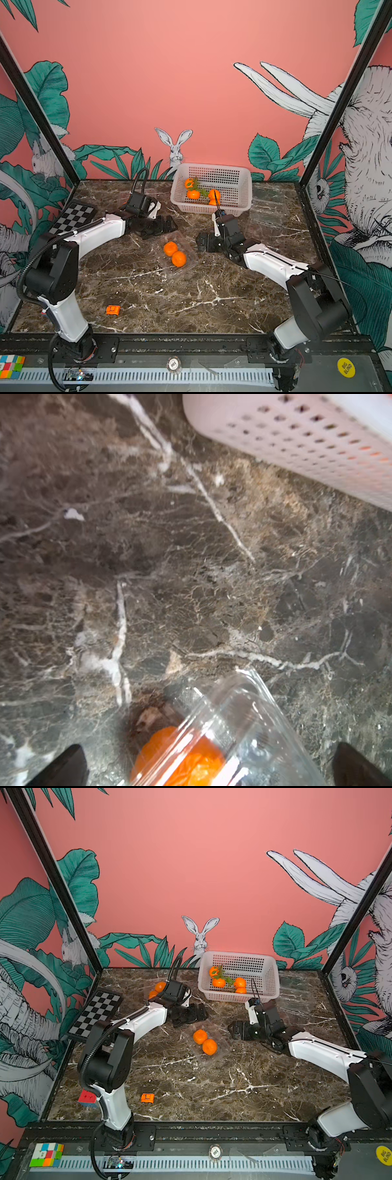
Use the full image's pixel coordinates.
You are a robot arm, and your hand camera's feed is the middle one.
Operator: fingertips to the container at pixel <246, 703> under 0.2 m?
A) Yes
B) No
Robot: A
